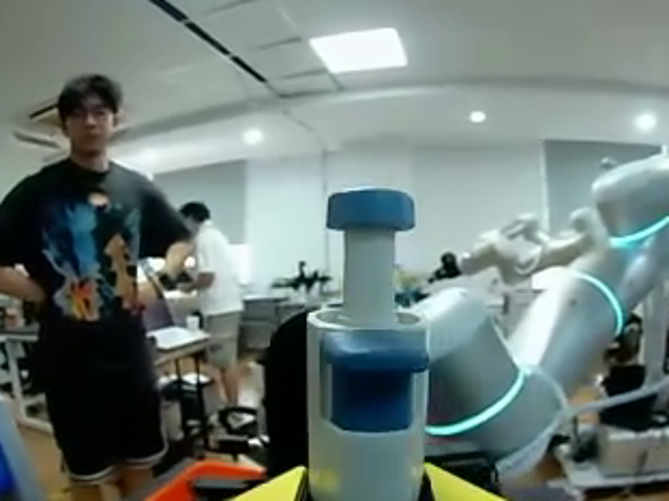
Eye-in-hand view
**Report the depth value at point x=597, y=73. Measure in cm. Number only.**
311.1

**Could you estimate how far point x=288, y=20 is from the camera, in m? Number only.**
2.617

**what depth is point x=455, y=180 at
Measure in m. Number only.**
5.093

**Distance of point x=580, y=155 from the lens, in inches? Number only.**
186.6

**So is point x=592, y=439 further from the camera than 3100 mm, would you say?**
No.

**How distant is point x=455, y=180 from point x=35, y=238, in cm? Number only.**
473.7

